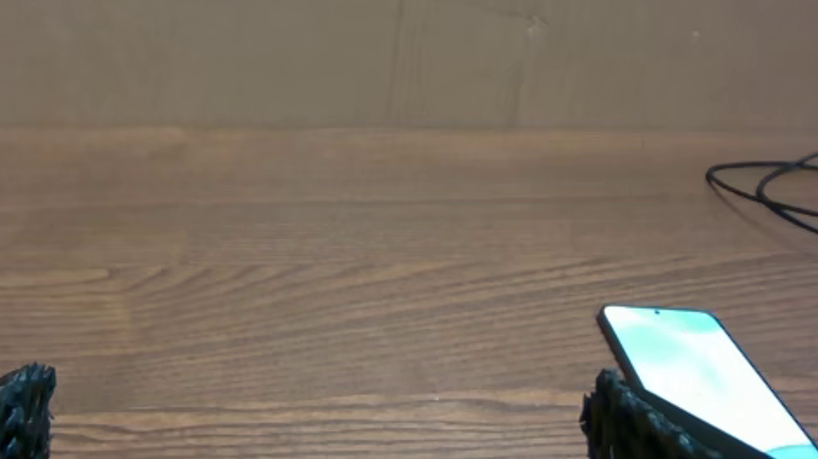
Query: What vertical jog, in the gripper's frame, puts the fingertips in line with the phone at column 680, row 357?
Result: down 0.155 metres
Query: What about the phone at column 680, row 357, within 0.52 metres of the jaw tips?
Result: yes
